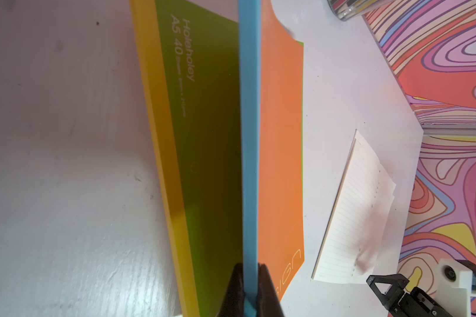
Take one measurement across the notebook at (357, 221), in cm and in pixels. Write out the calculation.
True size ≈ 23.7 cm
Edge pixels: (339, 282), (377, 157)
Size in the image = √((377 - 339)² + (282 - 157)²) = 131 px
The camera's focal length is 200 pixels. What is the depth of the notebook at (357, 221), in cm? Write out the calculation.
Depth = focal length × true size / size in the image = 200 × 23.7 / 131 = 36.2 cm
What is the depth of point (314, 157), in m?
0.247
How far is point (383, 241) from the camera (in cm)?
52.1
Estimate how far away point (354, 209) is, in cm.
35.2
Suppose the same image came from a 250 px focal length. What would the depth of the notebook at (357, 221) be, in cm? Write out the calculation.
Depth = focal length × true size / size in the image = 250 × 23.7 / 131 = 45.2 cm
